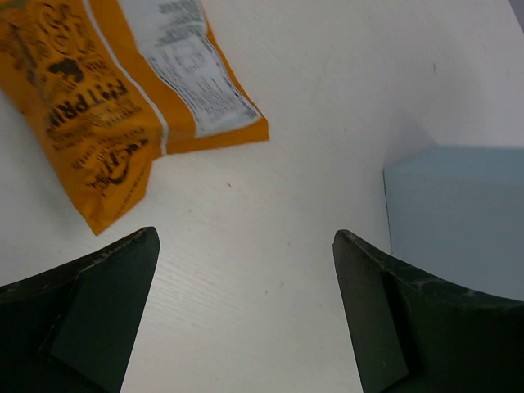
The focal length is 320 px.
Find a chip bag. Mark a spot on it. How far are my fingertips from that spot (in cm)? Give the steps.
Where the fingertips would meet: pixel (244, 235), depth ≈ 14.9 cm
Chip bag: pixel (120, 83), depth ≈ 19.5 cm
Forward = object depth − fingertip depth = 19.5 − 14.9 = 4.6 cm
Right of the fingertips ≈ -7.7 cm
Down from the fingertips ≈ -8.7 cm
Total distance = √(forward² + right² + down²) = √(4.6² + (-7.7)² + (-8.7)²) = 12.5 cm
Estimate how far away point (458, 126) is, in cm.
45.0
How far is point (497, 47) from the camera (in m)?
0.464
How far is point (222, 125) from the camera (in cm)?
24.7
